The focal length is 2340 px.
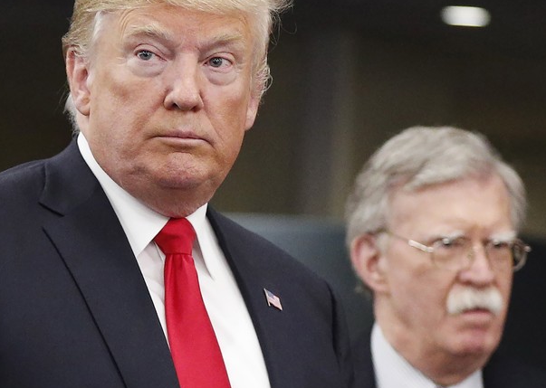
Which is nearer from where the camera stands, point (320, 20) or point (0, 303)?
point (0, 303)

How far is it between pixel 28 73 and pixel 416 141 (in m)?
3.17

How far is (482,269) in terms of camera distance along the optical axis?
560cm

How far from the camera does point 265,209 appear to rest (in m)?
9.46

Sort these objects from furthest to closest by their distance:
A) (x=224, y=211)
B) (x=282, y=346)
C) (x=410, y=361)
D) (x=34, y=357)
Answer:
(x=224, y=211) > (x=410, y=361) > (x=282, y=346) > (x=34, y=357)

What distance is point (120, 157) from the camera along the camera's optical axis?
3427 mm

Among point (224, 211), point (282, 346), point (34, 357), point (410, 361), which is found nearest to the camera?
point (34, 357)

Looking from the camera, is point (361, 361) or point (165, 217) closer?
point (165, 217)

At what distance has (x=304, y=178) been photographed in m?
9.66

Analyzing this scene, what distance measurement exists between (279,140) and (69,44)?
595cm

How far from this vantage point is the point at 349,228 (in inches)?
244

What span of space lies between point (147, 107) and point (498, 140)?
709 centimetres

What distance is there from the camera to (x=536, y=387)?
5.83 metres

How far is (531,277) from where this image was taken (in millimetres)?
10177

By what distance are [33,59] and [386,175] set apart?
3.21m

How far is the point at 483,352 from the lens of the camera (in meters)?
5.60

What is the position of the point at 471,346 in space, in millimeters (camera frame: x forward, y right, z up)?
(5559, 472, -364)

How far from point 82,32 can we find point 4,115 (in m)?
5.03

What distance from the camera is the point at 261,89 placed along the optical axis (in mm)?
3927

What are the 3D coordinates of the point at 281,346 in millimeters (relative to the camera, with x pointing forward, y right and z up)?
(3660, 13, -239)

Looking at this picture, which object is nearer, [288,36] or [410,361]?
[410,361]

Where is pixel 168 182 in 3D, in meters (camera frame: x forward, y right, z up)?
(3.40, -0.15, 0.02)

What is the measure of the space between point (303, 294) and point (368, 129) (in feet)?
19.2
